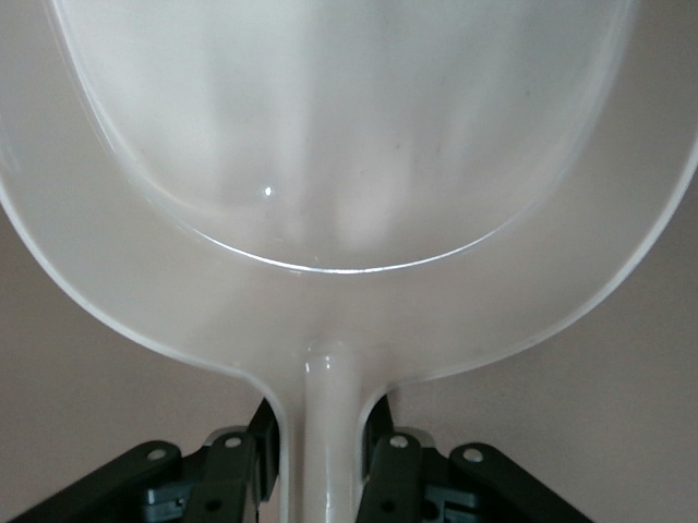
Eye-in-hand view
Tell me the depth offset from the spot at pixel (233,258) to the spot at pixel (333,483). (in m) -0.048 m
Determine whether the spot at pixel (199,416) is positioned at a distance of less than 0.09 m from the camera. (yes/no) no
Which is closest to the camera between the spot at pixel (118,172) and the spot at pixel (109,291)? the spot at pixel (109,291)
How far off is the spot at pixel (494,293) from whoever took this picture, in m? 0.149 m
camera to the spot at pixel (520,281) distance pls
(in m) 0.146 m
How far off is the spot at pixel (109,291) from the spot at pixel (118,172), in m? 0.051 m
